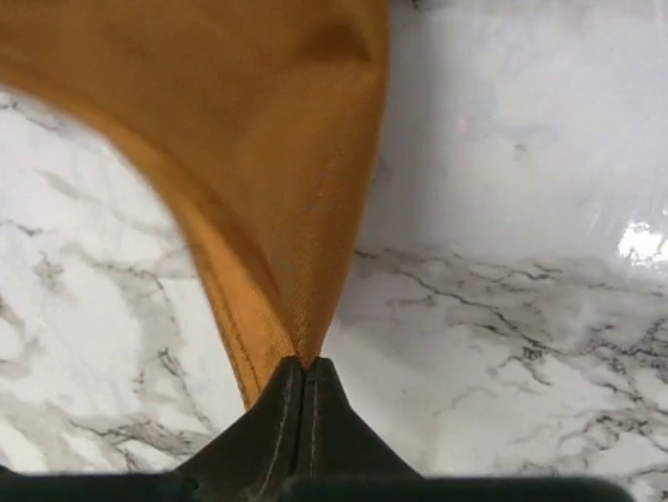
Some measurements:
- How far away from the viewer does the spot at pixel x=214, y=200 sit, in metres? Round it. Answer in JSON.
- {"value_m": 0.19}
- How far away from the viewer does the spot at pixel x=597, y=360 sit, in metres? Round it. Answer in JSON.
- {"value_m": 0.17}
- How far away from the viewer does the spot at pixel x=423, y=160 sit, in metres? Round it. Answer in JSON.
- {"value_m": 0.17}
- How far away from the viewer does the spot at pixel x=171, y=223 sit, in metres? Round it. Answer in JSON.
- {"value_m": 0.21}
